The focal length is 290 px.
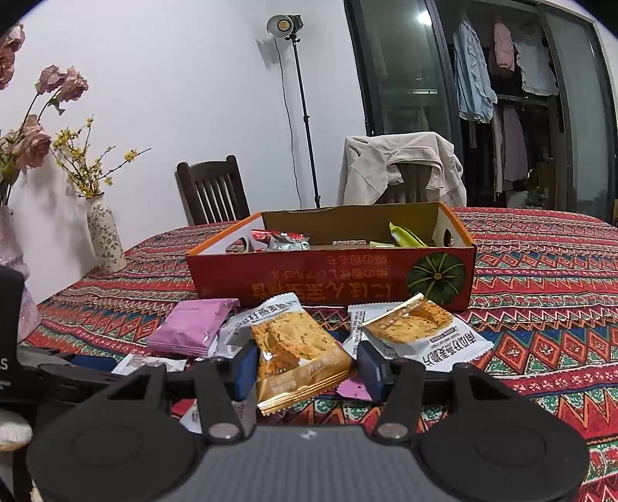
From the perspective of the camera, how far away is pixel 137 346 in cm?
28.3

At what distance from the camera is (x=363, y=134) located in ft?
5.802

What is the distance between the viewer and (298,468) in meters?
0.045

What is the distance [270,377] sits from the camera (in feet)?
0.382

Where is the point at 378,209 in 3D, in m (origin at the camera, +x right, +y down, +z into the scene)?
(0.113, -0.115, 0.456)

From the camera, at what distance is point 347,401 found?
0.186m

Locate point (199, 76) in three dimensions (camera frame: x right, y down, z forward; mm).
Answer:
(-489, -897, 969)

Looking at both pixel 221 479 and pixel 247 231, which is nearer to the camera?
pixel 221 479

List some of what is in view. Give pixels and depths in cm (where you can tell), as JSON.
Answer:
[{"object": "golden cracker packet", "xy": [297, 355], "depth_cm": 12.5}, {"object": "light stand", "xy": [286, 27]}, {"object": "box", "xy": [328, 278], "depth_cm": 28.7}]

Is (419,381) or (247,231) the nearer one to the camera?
(419,381)

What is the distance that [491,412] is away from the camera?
54 mm

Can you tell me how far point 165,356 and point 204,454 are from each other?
251 millimetres

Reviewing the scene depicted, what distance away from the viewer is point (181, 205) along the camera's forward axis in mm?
966

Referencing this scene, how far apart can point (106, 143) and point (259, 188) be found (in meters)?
0.936

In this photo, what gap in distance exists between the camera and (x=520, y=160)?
7.952ft

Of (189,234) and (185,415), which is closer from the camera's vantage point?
(185,415)

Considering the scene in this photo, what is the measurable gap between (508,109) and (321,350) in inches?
138.92

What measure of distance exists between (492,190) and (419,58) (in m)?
1.852
